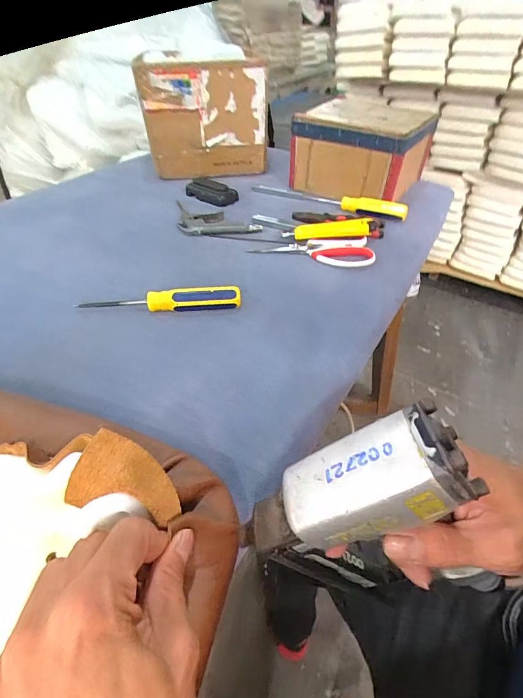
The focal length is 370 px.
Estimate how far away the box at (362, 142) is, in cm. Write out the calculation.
Edge pixels: (289, 148), (429, 148)
Actual size parallel to the image plane ≈ 27.2 cm
Size in the image = 429 - 289 = 140 px
Depth = focal length · actual size / size in the image = 370 · 27.2 / 140 = 71.9 cm
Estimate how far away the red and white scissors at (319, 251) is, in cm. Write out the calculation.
Edge pixels: (248, 253), (368, 247)
Actual size parallel to the image plane ≈ 18.2 cm
Size in the image = √((368 - 248)² + (253 - 247)²) = 120 px
Depth = focal length · actual size / size in the image = 370 · 18.2 / 120 = 56.1 cm
